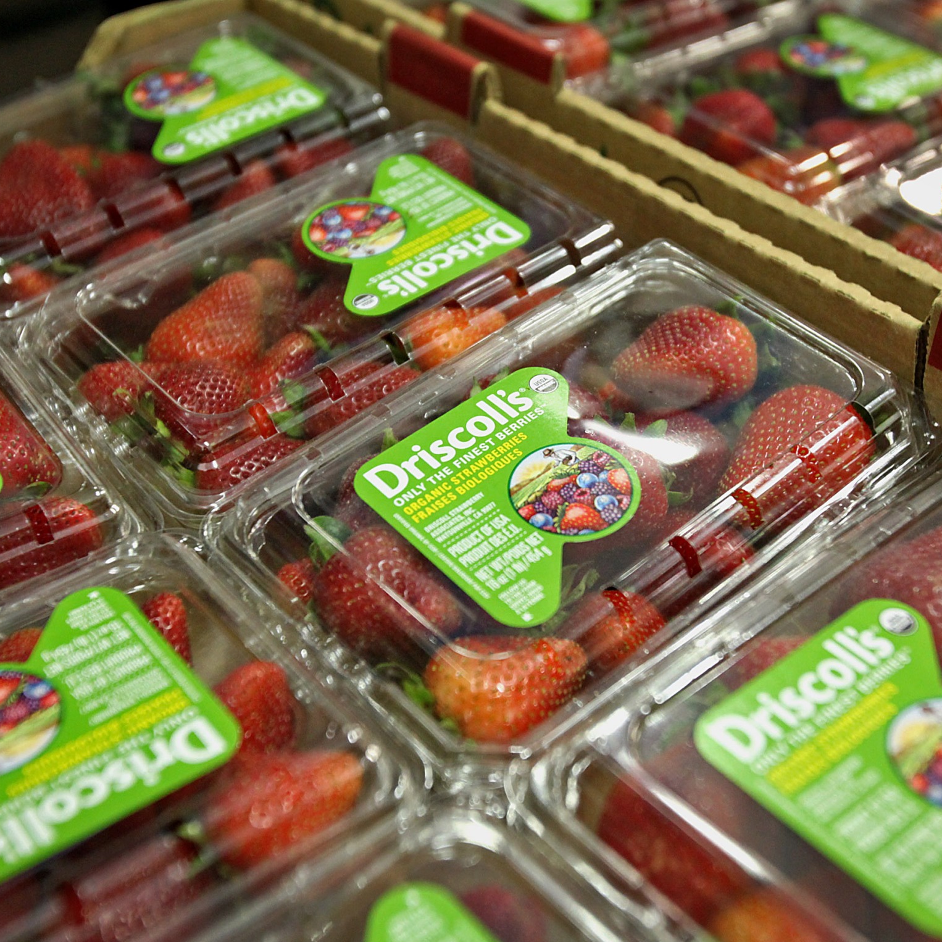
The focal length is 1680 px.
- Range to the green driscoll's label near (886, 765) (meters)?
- about 0.371 m
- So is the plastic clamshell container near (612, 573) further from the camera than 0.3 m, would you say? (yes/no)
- yes
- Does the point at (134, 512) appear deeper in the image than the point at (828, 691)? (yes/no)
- yes
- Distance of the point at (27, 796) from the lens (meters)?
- about 0.367 m
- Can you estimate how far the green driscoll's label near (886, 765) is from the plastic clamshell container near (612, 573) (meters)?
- about 0.089 m
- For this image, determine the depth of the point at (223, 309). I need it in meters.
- about 0.506 m
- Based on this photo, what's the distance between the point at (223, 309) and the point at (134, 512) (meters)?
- about 0.076 m
